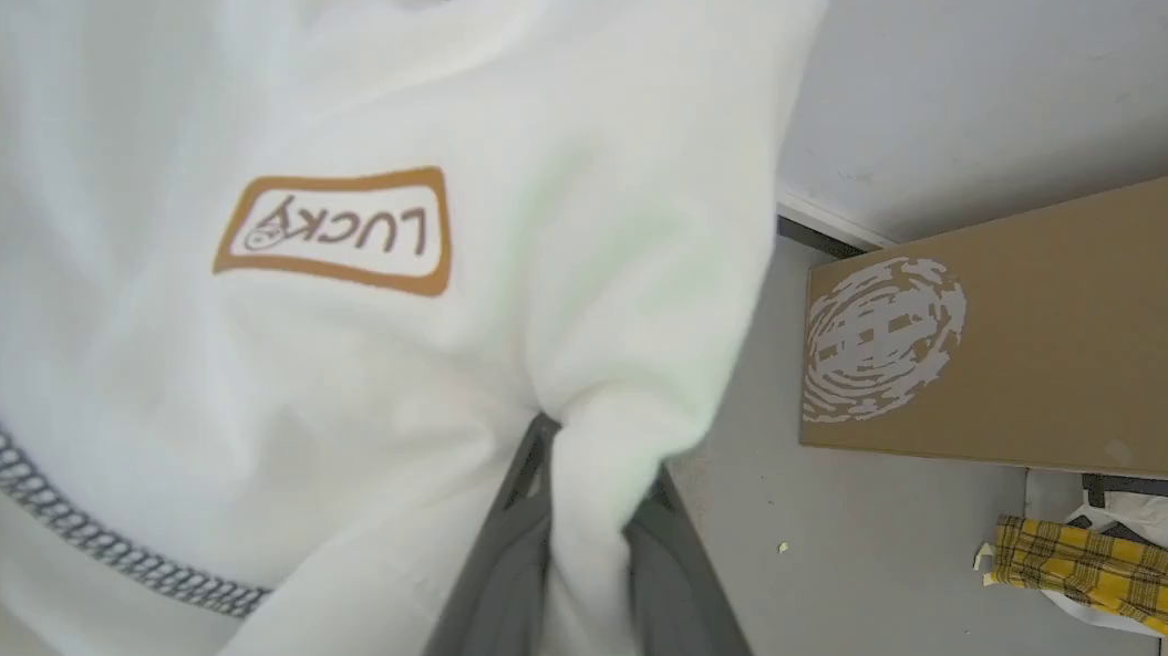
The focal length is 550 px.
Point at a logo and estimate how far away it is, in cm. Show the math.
Location: (887, 322)
Opposite edges: (881, 413), (890, 259)
Size in the image = √((890 - 881)² + (413 - 259)²) = 154 px
Actual size ≈ 18.2 cm
Distance from the camera = focal length · actual size / size in the image = 550 · 18.2 / 154 = 65.0 cm
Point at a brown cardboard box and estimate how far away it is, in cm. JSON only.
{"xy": [1070, 335], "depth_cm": 48.9}
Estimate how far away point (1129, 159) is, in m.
0.485
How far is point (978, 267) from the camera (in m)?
0.561
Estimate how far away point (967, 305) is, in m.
0.567
